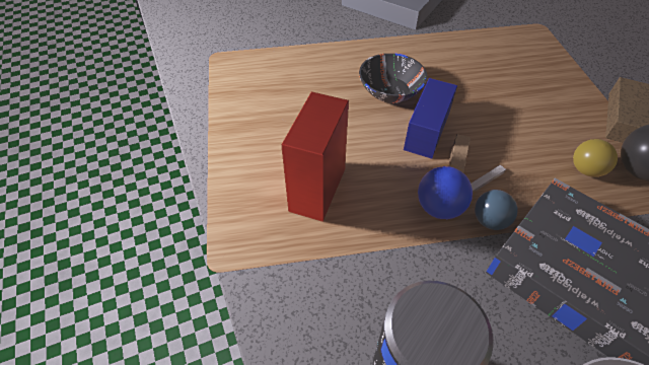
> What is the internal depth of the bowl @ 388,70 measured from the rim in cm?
3
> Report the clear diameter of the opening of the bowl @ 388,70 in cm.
9
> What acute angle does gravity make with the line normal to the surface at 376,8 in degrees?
90
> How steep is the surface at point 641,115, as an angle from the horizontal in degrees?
0
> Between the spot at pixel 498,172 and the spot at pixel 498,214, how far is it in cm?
9
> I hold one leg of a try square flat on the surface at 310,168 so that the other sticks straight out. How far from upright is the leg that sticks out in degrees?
90
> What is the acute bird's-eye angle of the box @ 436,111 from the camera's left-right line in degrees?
66
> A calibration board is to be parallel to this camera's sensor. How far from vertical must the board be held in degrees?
51
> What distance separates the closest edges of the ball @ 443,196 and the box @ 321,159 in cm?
9
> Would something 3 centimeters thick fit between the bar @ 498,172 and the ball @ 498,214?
No
